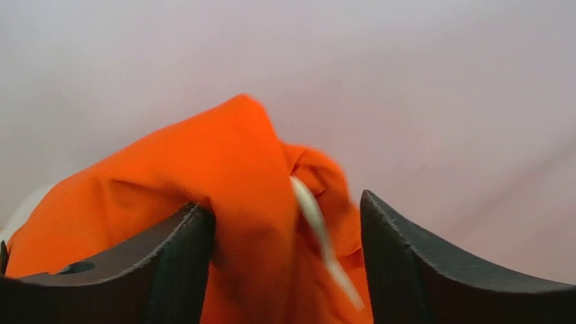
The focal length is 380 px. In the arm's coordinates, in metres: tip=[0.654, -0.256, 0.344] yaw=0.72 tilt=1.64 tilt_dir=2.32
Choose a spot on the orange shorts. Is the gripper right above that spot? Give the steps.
Orange shorts: at (245, 166)
Spot straight below the gripper: (288, 200)
Error right in the image ≈ -0.021 m
Error up in the image ≈ -0.001 m
Image right, in the arm's axes = (cos(yaw), sin(yaw)) = (cos(0.72), sin(0.72)) = (0.752, 0.659)
Image up, in the arm's axes = (-sin(yaw), cos(yaw)) = (-0.659, 0.752)
Move = error right * image right + error up * image up = -0.021 * (0.752, 0.659) + (-0.001) * (-0.659, 0.752) = (-0.015, -0.015) m
Target = tip + move = (0.654, -0.256) + (-0.015, -0.015) = (0.639, -0.271) m
Length of the move = sqrt((-0.015)^2 + (-0.015)^2) = 0.021 m
Lined up (within 0.02 m)? 0.021 >= 0.02, so no
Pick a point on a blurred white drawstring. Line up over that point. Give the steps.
Blurred white drawstring: at (316, 223)
Spot straight below the gripper: (288, 200)
Error right in the image ≈ 0.013 m
Error up in the image ≈ -0.006 m
Image right, in the arm's axes = (cos(yaw), sin(yaw)) = (cos(0.72), sin(0.72)) = (0.752, 0.659)
Image up, in the arm's axes = (-sin(yaw), cos(yaw)) = (-0.659, 0.752)
Move = error right * image right + error up * image up = 0.013 * (0.752, 0.659) + (-0.006) * (-0.659, 0.752) = (0.014, 0.004) m
Target = tip + move = (0.654, -0.256) + (0.014, 0.004) = (0.668, -0.252) m
Length of the move = sqrt(0.014^2 + 0.004^2) = 0.015 m
Lined up before moving (within 0.02 m)? 0.015 < 0.02, so yes
